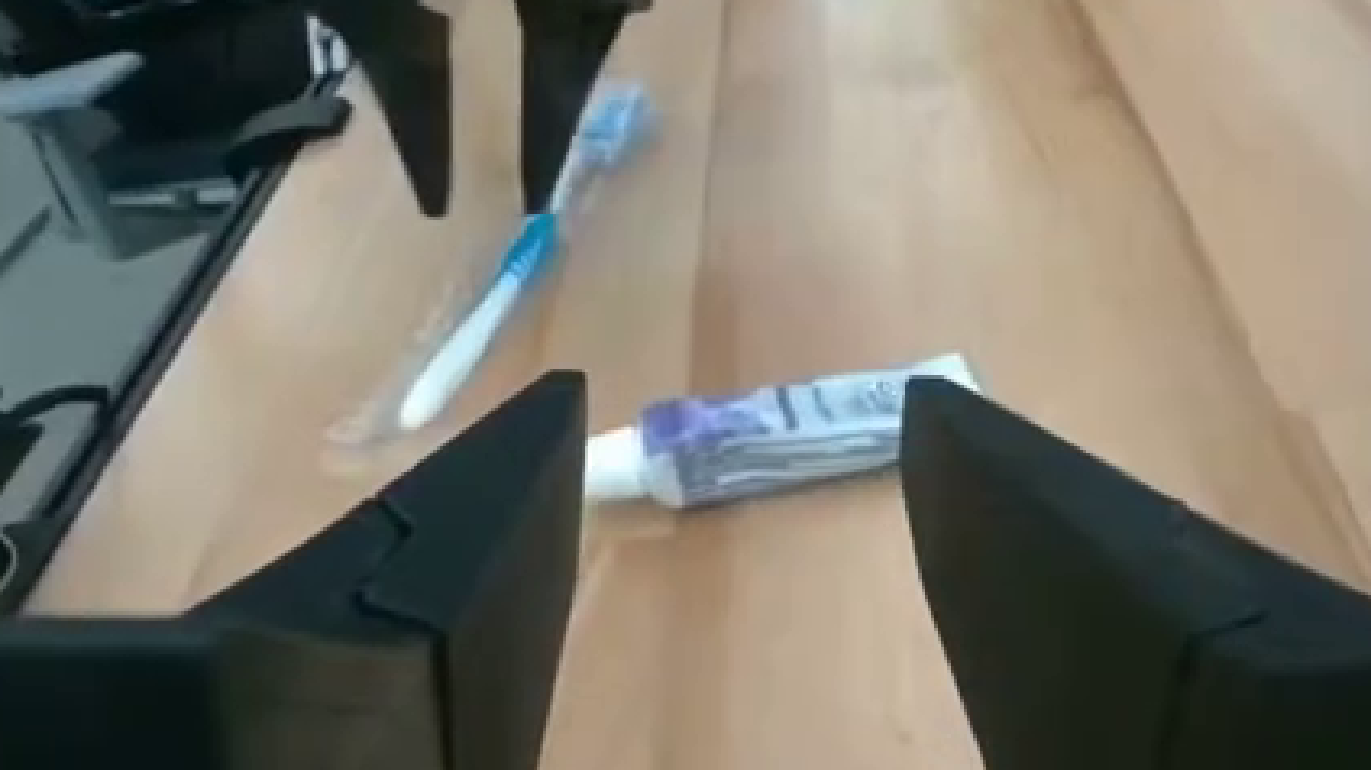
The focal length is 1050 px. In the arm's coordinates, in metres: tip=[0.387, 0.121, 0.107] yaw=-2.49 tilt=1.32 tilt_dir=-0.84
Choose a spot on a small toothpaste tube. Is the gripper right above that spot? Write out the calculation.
Small toothpaste tube: pixel (793, 431)
Where the gripper would land: below the picture
Offset right in the picture ≈ -0.012 m
Offset up in the picture ≈ 0.095 m
Picture right, in the arm's axes = (cos(yaw), sin(yaw)) = (cos(-2.49), sin(-2.49)) = (-0.795, -0.606)
Picture up, in the arm's axes = (-sin(yaw), cos(yaw)) = (0.606, -0.795)
Move = offset right × picture right + offset up × picture up = -0.012 × (-0.795, -0.606) + 0.095 × (0.606, -0.795) = (0.067, -0.068) m
New position = tip + move = (0.387, 0.121) + (0.067, -0.068) = (0.454, 0.053) m
Length of the move = √(0.067² + (-0.068)²) = 0.095 m
Lined up (within 0.02 m)? 0.095 ≥ 0.02, so no
